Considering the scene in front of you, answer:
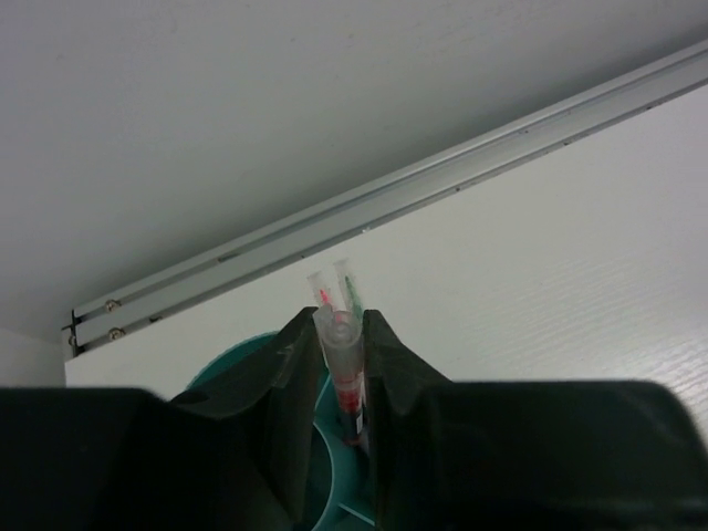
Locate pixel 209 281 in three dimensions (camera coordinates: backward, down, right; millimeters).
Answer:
(-394, 9, -134)

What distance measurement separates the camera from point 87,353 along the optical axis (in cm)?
36.7

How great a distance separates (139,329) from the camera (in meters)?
0.385

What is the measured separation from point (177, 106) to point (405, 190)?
0.653 ft

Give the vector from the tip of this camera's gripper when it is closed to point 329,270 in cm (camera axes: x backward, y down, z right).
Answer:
(-20.7, -1.7, -1.7)

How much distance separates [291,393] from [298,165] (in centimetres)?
30.7

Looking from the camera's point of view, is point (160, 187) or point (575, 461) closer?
point (575, 461)

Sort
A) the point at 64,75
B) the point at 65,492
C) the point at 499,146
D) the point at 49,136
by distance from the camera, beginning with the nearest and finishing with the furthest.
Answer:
the point at 65,492
the point at 64,75
the point at 49,136
the point at 499,146

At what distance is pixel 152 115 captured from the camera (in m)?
0.290

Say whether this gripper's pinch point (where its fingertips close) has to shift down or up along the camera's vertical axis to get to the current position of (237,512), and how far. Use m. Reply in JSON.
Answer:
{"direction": "down", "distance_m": 0.021}

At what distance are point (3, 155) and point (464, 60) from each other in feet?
1.102

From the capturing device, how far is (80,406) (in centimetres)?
3.4

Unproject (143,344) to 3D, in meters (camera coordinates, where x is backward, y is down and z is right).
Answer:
(-0.361, 0.062, -0.180)

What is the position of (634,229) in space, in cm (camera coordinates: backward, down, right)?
(-32.4, -3.2, 21.0)

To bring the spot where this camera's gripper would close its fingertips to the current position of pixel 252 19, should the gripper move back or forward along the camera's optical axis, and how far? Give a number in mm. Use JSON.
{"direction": "forward", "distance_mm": 111}

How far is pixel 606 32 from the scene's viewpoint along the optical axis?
37.4 centimetres

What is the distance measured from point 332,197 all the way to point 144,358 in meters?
0.223

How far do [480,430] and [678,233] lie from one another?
14.49 inches

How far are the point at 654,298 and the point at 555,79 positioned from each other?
223 mm

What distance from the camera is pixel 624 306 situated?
304 millimetres

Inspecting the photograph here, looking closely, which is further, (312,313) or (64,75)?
(64,75)

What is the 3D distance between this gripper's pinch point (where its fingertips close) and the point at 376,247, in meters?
0.212

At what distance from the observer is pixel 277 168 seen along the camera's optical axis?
14.76 inches

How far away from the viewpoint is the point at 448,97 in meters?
0.375

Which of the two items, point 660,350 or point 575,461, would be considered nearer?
point 575,461

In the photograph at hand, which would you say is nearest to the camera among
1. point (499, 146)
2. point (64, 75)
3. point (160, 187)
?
point (64, 75)

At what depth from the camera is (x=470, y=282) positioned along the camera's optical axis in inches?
13.04
